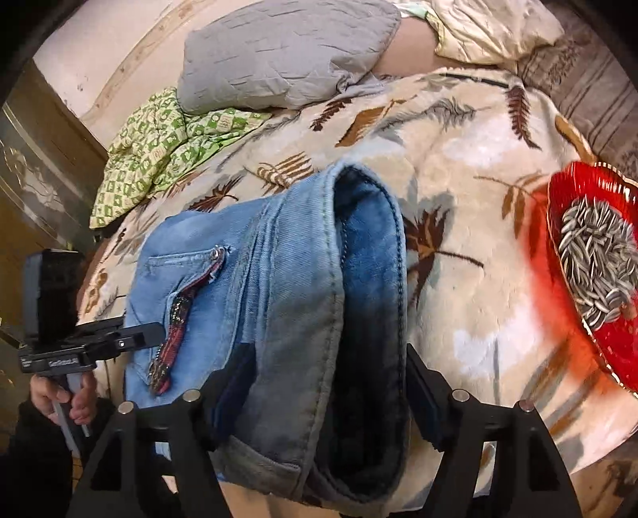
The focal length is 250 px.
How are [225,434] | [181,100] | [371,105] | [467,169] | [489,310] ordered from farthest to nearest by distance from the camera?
[181,100] > [371,105] > [467,169] > [489,310] > [225,434]

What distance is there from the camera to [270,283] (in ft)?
0.35

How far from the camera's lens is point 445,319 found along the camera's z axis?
0.15 metres

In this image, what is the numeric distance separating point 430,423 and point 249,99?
60.6 cm

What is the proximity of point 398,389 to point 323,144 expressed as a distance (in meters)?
0.33

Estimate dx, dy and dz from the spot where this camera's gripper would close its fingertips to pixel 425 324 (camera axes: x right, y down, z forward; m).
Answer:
(0.066, -0.008, 0.021)

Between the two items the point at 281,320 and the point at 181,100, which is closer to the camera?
the point at 281,320

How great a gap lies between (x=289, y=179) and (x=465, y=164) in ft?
0.69

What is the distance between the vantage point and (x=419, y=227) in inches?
7.52

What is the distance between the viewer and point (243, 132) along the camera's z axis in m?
0.47

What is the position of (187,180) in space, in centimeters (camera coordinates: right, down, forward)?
(-31.2, -23.0, 47.0)

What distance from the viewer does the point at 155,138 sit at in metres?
0.46

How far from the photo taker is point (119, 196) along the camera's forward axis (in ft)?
1.70

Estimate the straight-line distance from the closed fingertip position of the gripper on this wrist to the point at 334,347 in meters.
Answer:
0.04

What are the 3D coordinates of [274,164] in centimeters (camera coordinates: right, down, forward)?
(-7.3, -17.5, 33.5)

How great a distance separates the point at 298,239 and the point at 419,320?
100mm

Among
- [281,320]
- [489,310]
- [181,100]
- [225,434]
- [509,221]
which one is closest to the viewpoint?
[225,434]

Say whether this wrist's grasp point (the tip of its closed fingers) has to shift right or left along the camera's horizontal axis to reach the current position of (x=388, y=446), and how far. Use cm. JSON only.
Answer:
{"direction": "right", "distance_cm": 3.0}

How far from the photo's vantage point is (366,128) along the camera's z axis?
29.8 cm

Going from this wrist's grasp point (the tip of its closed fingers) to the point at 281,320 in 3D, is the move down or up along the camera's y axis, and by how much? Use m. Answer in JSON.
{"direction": "up", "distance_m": 0.020}

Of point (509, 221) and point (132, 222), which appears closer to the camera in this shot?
point (509, 221)

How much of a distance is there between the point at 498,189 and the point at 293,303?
0.701 ft

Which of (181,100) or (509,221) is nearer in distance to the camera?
(509,221)

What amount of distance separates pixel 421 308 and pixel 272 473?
0.437 feet

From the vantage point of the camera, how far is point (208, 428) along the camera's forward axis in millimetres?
62

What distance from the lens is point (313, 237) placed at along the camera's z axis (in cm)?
10.0

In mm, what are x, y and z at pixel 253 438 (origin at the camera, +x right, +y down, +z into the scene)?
(-28, 65, 83)
